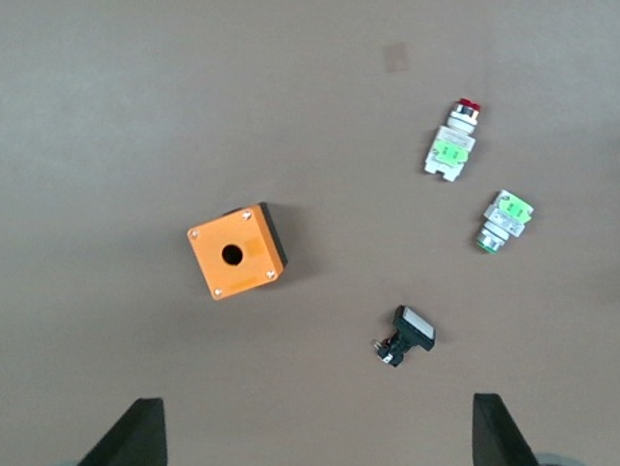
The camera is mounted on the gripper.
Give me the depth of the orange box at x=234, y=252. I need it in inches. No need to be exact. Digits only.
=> 21
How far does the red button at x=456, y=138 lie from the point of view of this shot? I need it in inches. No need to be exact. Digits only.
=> 20
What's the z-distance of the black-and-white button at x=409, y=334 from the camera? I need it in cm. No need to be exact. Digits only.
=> 56
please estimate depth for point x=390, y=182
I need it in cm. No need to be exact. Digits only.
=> 56
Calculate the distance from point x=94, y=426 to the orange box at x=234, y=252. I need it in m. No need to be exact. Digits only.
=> 0.31
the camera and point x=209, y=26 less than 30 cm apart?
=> Nope.
